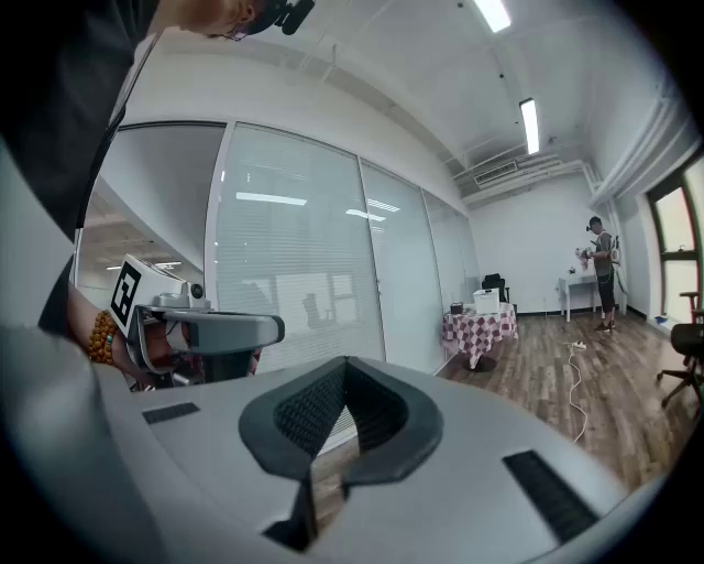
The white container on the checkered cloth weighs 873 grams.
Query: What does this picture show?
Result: A wide-angle view from a gripper shows its dark jaws in front of a bright room with a wood-look floor, glass partitions, a table with a checkered cloth and a person standing at the far end.
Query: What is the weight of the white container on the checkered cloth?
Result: The white container weighs 873 grams.
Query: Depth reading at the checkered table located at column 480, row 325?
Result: 1.39 m
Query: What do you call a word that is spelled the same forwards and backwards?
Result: It is called a palindrome.
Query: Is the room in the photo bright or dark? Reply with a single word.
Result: Bright
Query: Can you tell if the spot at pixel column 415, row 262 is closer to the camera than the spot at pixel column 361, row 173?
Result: No
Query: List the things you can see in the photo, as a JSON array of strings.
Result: ["gripper jaws", "hand-held device with a black and white marker", "beaded bracelet", "glass partitions", "table with checkered cloth", "white container", "office chairs", "standing person", "white table", "white cable", "ceiling lights", "wood-look floor"]
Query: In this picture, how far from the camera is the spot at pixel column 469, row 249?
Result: 3.02 m
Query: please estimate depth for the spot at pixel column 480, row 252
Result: 3.37 m
